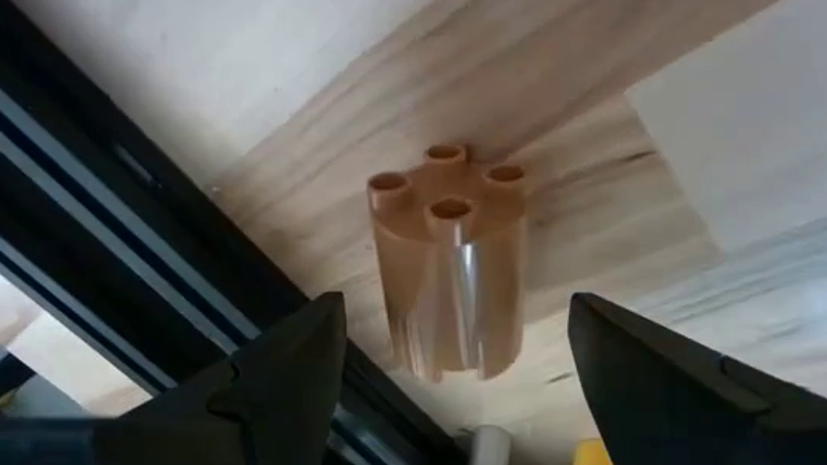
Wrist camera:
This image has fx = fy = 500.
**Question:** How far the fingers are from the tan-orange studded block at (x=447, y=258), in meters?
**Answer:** 0.023m away.

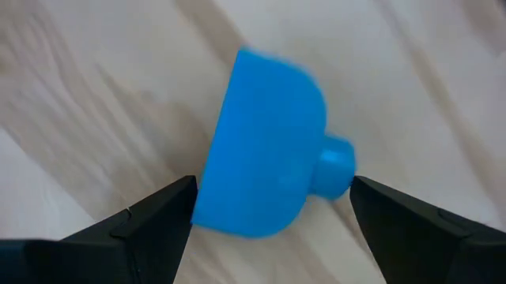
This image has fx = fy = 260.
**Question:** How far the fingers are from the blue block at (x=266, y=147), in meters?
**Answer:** 0.029m away.

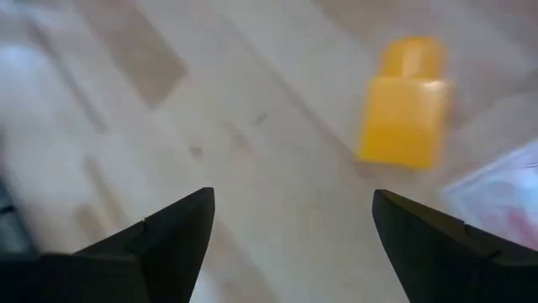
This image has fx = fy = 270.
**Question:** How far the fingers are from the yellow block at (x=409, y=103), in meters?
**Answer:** 0.063m away.

